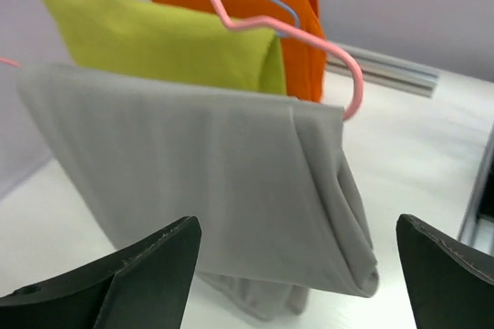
The gripper must shift which way to line up with the yellow-green garment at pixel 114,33, left or right?
=> Going by the photo, left.
The cloth at pixel 304,60 — depth?
=> Somewhere near 47.8 cm.
Depth estimate for the yellow-green garment, please.
=> That's 43.0 cm.
